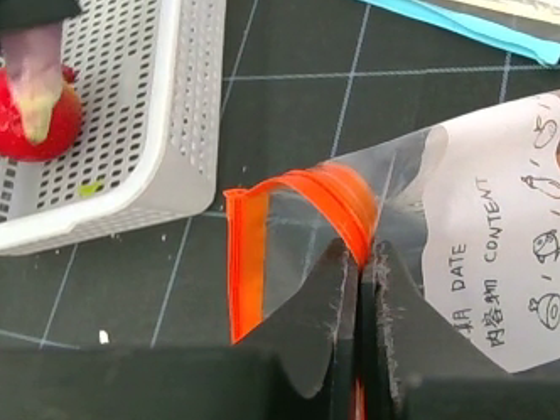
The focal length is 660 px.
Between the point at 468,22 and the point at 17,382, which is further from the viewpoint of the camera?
the point at 468,22

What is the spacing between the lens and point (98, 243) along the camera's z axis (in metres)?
0.52

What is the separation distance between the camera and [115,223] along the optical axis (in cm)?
45.9

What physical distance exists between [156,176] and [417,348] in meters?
0.31

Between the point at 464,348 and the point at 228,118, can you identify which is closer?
the point at 464,348

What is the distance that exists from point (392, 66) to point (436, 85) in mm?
38

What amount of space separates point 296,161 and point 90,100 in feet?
0.73

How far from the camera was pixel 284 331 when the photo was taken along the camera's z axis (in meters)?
0.09

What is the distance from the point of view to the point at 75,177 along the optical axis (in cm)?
55.5

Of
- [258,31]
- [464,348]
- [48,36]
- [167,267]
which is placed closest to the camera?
[464,348]

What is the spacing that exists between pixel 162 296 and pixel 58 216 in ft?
0.36

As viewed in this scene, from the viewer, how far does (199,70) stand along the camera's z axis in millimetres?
469

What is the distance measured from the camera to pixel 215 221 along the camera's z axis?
1.540 feet

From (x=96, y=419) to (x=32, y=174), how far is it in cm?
58.0

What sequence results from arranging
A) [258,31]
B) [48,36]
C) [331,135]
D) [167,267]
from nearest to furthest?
[48,36], [331,135], [167,267], [258,31]

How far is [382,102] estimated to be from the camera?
1.413 ft

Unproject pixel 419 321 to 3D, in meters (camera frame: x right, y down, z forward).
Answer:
(0.021, 0.016, 0.097)

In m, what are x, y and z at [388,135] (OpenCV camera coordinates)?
(0.070, -0.048, 0.419)

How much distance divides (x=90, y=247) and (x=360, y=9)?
0.27m

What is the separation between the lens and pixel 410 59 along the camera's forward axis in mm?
430

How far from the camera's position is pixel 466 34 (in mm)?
412

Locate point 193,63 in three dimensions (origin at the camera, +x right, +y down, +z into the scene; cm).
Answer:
(-5.7, -9.9, 45.2)

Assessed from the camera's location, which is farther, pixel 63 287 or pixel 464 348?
pixel 63 287
